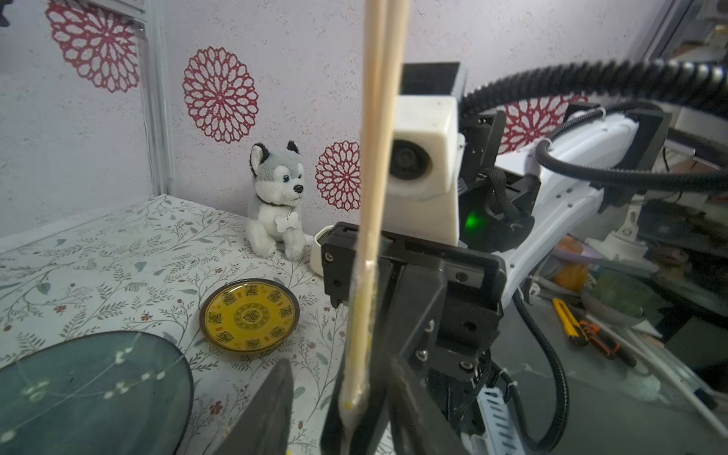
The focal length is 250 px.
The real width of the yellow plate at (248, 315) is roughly 15.1 centimeters.
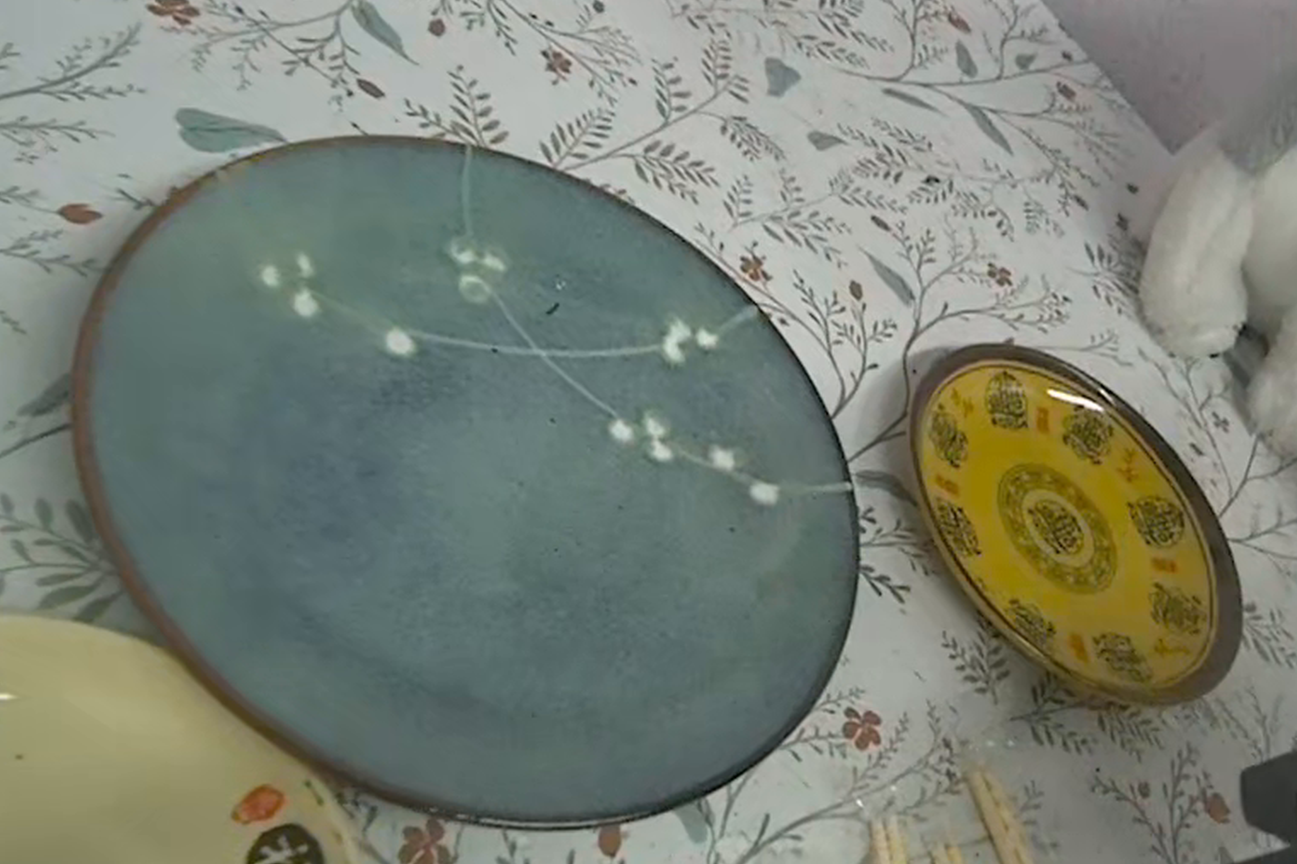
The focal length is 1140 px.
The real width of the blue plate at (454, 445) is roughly 20.2 centimeters.
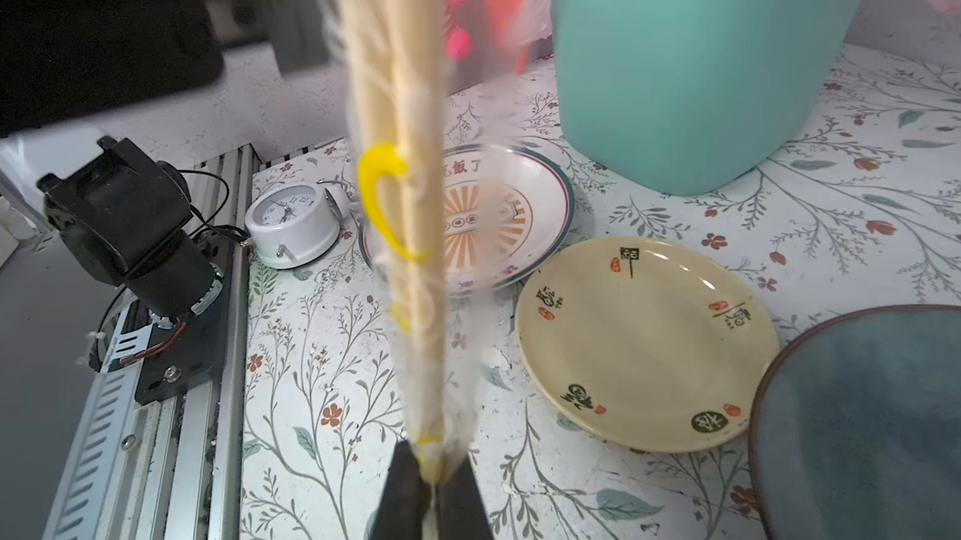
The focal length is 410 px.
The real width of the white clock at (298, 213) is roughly 10.2 centimeters.
